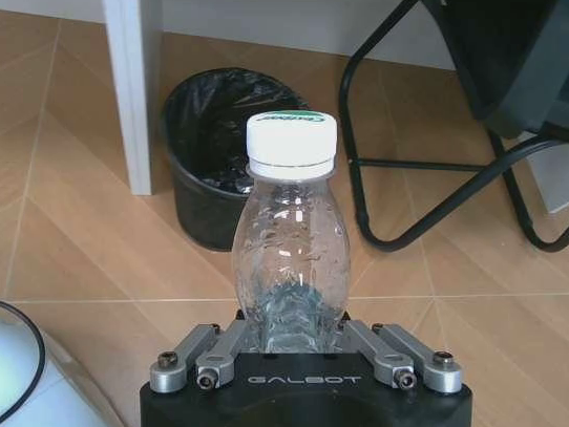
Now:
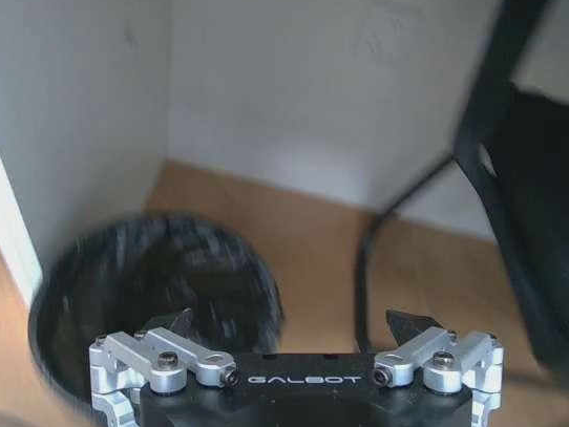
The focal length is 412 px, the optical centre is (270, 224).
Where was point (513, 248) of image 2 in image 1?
[461, 56]
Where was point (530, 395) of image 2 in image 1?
[470, 175]
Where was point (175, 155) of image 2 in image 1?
[170, 28]
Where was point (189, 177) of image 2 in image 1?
[188, 47]
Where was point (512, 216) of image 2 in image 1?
[460, 35]
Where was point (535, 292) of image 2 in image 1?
[474, 79]
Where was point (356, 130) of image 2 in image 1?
out of view
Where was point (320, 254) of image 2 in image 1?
[310, 97]
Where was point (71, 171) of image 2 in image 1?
[149, 45]
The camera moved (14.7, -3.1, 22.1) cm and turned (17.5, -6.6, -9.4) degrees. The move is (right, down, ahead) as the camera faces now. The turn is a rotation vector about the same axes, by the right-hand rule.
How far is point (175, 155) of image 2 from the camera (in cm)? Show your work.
In image 1: (170, 28)
Lens distortion: small
With the camera's turn undone = (170, 28) rotated by (-17.5, 6.6, 9.4) degrees = (246, 160)
Disparity in x = 246 - 175 = 71 px
Pixels from centre = 246 - 270 = -24 px
Depth = (focal length * move right - pixels from centre * move ahead) / disparity = (412 * 14.7 - (-24) * 22.1) / 71 = (6056.4 - (-530.4)) / 71 = 6586.8 / 71 = 92.8 cm
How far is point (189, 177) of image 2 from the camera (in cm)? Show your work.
In image 1: (188, 47)
Lens distortion: small
With the camera's turn undone = (188, 47) rotated by (-17.5, 6.6, 9.4) degrees = (258, 177)
Disparity in x = 258 - 189 = 69 px
Pixels from centre = 258 - 270 = -12 px
Depth = (focal length * move right - pixels from centre * move ahead) / disparity = (412 * 14.7 - (-12) * 22.1) / 69 = (6056.4 - (-265.2)) / 69 = 6321.6 / 69 = 91.6 cm
